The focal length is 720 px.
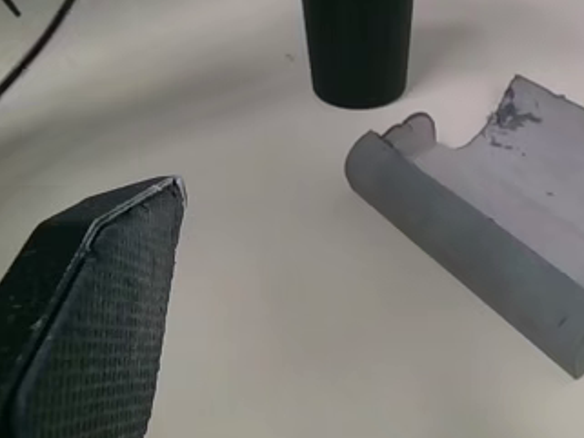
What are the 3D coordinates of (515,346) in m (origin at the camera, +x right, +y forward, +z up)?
(0.087, 0.275, -0.049)

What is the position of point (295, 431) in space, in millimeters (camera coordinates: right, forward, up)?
(2, 255, -73)

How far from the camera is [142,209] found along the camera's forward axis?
88 mm

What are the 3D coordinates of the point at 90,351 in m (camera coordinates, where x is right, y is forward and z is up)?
(-0.019, 0.072, -0.013)

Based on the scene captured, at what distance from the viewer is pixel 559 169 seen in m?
0.360

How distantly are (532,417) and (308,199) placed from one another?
0.523 ft

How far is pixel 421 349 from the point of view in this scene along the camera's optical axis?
279 millimetres

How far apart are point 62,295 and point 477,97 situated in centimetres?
39.7

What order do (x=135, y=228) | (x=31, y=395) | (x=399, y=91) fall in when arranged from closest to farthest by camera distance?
(x=31, y=395) → (x=135, y=228) → (x=399, y=91)

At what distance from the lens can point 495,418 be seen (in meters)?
0.250

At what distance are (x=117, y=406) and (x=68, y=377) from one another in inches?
0.47

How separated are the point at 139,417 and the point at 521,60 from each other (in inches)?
17.30

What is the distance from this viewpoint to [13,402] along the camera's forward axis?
0.061 meters

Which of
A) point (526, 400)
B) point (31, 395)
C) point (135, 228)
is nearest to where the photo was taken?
point (31, 395)

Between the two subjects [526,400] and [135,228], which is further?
[526,400]

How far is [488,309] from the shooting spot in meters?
0.292

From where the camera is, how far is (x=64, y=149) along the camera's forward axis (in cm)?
41.2

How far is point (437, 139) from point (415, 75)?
0.079m

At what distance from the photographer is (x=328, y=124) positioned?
41.9 cm

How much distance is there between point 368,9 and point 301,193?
4.37 inches

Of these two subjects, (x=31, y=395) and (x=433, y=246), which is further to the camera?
(x=433, y=246)

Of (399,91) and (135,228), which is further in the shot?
(399,91)

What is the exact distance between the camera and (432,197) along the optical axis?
307mm
